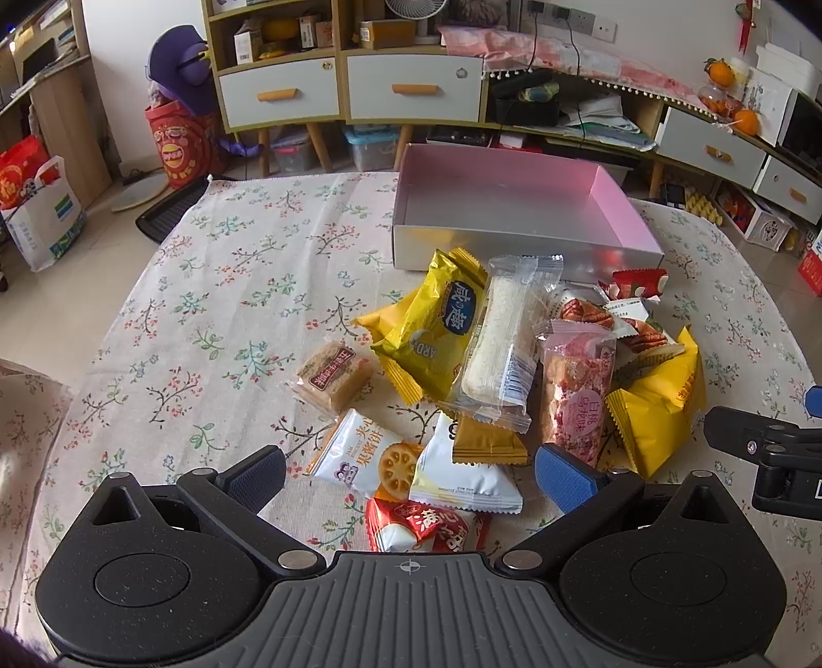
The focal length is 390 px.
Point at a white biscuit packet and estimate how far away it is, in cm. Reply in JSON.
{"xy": [362, 455], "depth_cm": 21.8}
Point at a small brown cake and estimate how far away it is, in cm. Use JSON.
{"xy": [332, 378], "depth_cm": 24.2}
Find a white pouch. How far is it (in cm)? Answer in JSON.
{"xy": [463, 478], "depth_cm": 20.4}
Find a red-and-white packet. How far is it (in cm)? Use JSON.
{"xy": [427, 530], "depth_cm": 16.6}
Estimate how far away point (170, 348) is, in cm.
28.4
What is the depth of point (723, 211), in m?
1.097
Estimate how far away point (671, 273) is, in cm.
34.7
